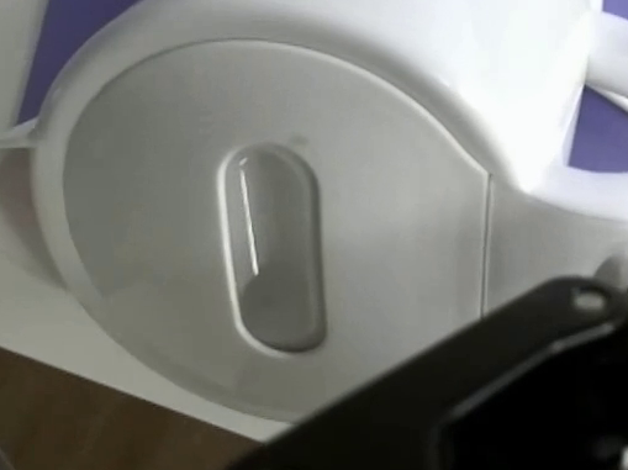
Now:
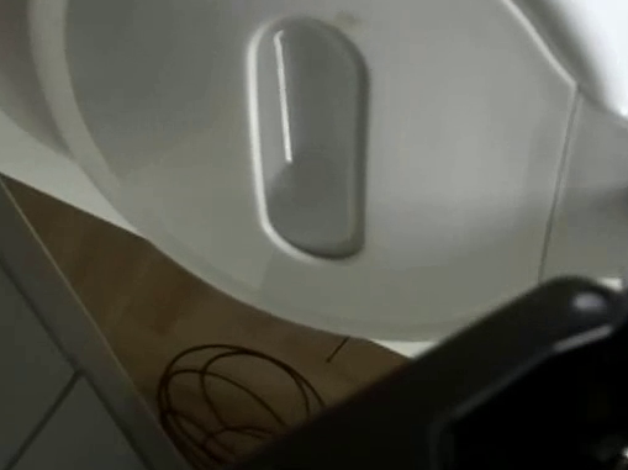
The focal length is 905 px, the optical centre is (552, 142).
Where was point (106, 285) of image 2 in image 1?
[52, 462]
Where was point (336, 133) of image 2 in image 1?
[294, 239]
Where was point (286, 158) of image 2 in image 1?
[254, 268]
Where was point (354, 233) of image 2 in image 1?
[318, 326]
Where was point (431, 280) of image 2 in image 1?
[383, 363]
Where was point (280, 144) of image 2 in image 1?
[248, 255]
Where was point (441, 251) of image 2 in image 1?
[389, 334]
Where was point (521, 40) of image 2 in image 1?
[441, 147]
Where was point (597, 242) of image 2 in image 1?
hidden
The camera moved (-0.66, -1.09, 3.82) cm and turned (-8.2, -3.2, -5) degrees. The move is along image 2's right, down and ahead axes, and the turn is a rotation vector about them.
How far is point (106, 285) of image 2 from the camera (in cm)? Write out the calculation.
In image 1: (52, 462)
Lens distortion: small
Corrected for the turn = (52, 462) rotated by (8.2, 3.2, 5) degrees = (113, 276)
Parallax in y = 276 − 285 = -9 px, too small to triangulate
Depth by eye ≈ 170.5 cm
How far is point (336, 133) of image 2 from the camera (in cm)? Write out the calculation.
In image 1: (294, 239)
Lens distortion: small
Corrected for the turn = (294, 239) rotated by (8.2, 3.2, 5) degrees = (347, 89)
Parallax in y = 89 − 133 = -44 px
Pixels from centre = 89 − 142 = -53 px
Depth = (focal length × move down − pixels from centre × move ahead) ÷ parallax = (905 × (-1.09) − (-53) × 3.82) ÷ (-44) = (-986.45 − (-202.46)) ÷ (-44) = -783.99 ÷ (-44) = 17.8 cm
